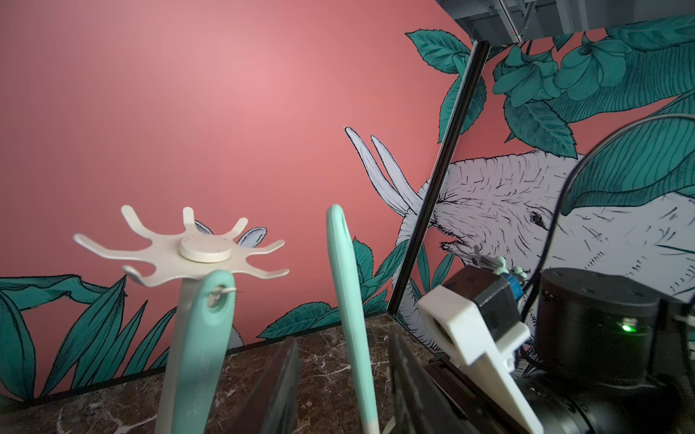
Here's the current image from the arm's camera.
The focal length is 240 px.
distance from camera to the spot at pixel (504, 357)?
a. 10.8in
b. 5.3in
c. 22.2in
b
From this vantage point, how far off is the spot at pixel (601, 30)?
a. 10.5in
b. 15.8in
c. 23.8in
c
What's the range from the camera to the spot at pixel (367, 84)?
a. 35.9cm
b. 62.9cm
b
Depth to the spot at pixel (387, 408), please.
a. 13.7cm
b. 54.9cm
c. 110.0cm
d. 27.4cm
b
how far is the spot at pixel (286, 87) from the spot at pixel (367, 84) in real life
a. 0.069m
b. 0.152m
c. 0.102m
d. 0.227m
d
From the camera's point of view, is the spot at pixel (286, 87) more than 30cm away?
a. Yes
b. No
a
